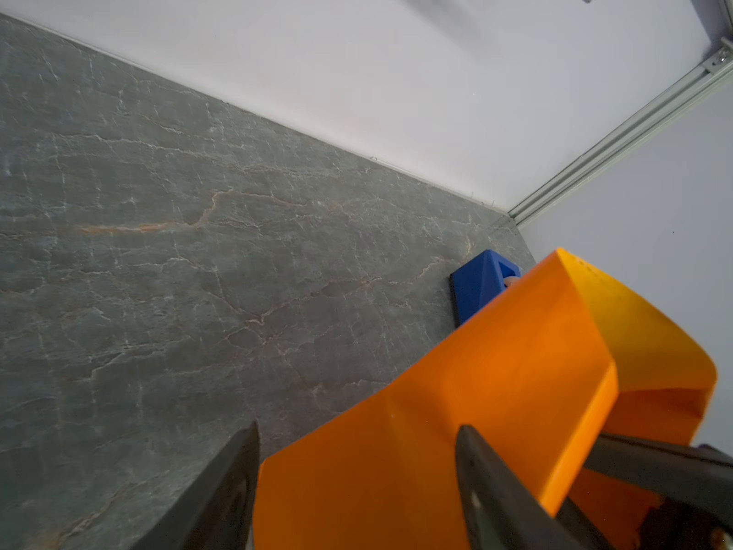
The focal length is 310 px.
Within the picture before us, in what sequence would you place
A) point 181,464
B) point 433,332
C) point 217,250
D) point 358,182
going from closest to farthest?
point 181,464 < point 217,250 < point 433,332 < point 358,182

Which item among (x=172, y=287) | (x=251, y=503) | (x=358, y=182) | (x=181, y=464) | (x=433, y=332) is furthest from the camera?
(x=358, y=182)

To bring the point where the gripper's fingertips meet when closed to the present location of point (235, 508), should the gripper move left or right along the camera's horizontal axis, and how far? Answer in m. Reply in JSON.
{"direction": "left", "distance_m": 0.028}

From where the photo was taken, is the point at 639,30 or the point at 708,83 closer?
the point at 639,30

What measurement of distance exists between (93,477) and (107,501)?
0.53 inches

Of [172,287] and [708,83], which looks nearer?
[172,287]

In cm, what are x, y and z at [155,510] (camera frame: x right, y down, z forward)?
(-11.3, 11.7, 16.0)

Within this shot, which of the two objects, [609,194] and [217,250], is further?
[609,194]

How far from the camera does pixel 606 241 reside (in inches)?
24.51

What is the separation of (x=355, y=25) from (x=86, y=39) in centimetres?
27.0

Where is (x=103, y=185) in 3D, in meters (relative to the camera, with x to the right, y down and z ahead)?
(-0.200, -0.063, 0.222)

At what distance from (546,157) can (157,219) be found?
67.2 centimetres

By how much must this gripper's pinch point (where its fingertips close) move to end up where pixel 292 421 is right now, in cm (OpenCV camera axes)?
(-4.8, 4.9, 12.8)

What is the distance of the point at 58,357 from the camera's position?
16.5 centimetres

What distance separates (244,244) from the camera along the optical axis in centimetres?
26.9

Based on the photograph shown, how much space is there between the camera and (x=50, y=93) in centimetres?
23.1

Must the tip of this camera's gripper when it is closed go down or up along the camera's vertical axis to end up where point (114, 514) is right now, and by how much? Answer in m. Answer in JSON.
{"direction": "down", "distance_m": 0.063}

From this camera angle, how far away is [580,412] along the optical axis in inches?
3.80

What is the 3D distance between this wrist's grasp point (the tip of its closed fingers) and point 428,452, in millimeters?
30

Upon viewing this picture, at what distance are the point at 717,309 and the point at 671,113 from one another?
31.9 centimetres

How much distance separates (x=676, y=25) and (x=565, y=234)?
33.2 centimetres

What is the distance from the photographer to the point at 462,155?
0.558 metres

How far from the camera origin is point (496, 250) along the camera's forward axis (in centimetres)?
56.8

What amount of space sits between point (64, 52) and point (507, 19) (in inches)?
18.88

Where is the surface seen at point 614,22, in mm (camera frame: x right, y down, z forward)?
(338, -324, 440)

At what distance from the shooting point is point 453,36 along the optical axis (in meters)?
0.393

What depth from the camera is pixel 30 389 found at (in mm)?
153
